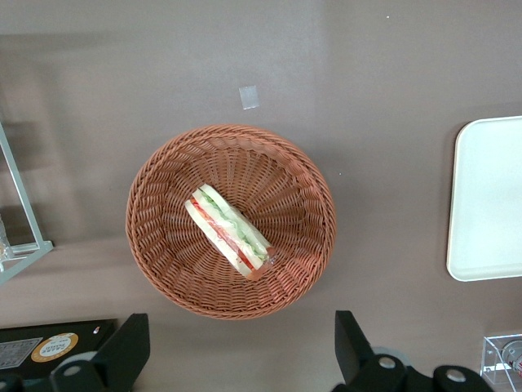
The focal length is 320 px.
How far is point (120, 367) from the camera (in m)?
0.116
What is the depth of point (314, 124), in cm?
46.8
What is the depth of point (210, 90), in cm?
45.3
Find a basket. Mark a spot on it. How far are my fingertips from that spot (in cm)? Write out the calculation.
Where the fingertips would meet: pixel (240, 302), depth ~ 16.3 cm
Basket: pixel (259, 171), depth ~ 47.2 cm
Ahead = object depth - fingertip depth = 47.2 - 16.3 = 30.9 cm
Right of the fingertips ~ 0.7 cm
Down from the fingertips ~ -9.5 cm
Straight-line distance = sqrt(ahead**2 + right**2 + down**2) = sqrt(30.9**2 + 0.7**2 + (-9.5)**2) = 32.3 cm
